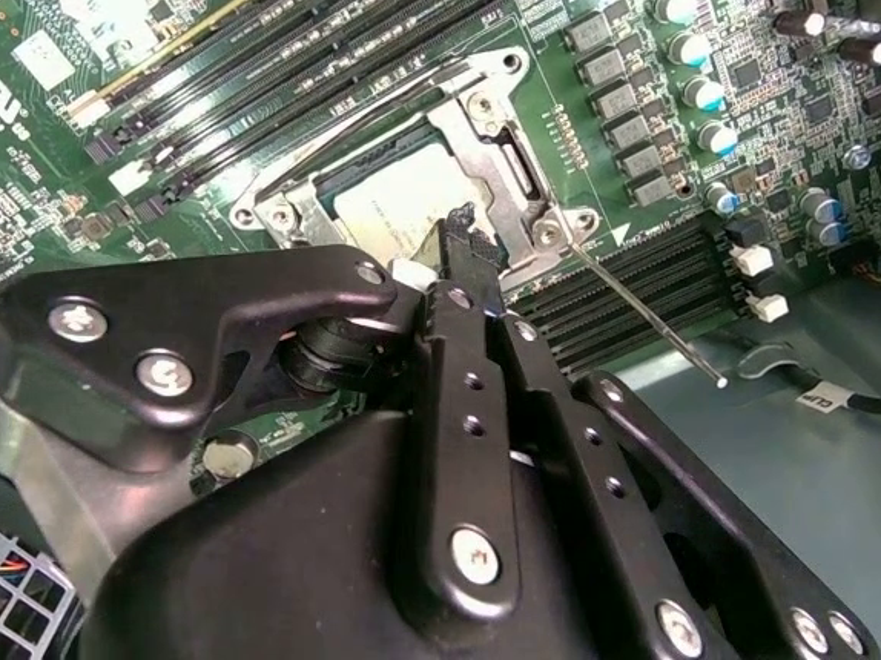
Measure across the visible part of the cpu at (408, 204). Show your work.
True size ≈ 4.4 cm
Edge pixels: (337, 225), (474, 185)
Size in the image = √((474 − 337)² + (225 − 185)²) = 143 px
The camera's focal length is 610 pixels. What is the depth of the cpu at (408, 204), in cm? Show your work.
Depth = focal length × true size ÷ size in the image = 610 × 4.4 ÷ 143 = 18.8 cm
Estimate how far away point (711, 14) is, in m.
0.167
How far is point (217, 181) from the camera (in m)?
0.188
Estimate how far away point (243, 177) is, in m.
0.187
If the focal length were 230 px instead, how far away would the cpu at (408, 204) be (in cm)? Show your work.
Depth = focal length × true size ÷ size in the image = 230 × 4.4 ÷ 143 = 7.1 cm
